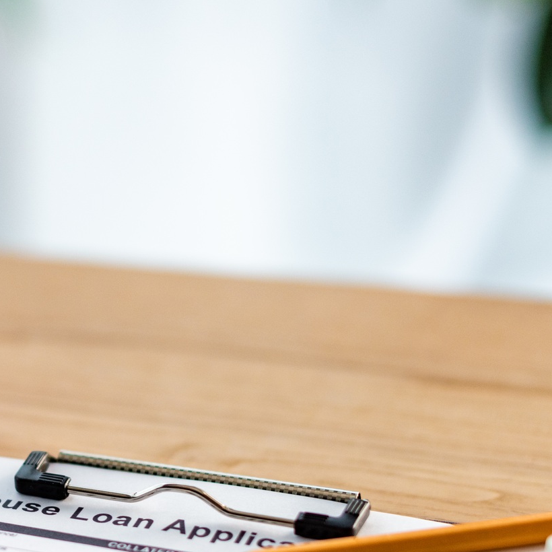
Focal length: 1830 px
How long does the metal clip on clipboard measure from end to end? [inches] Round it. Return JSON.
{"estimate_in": 5}
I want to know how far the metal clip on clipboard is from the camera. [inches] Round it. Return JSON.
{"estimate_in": 23}
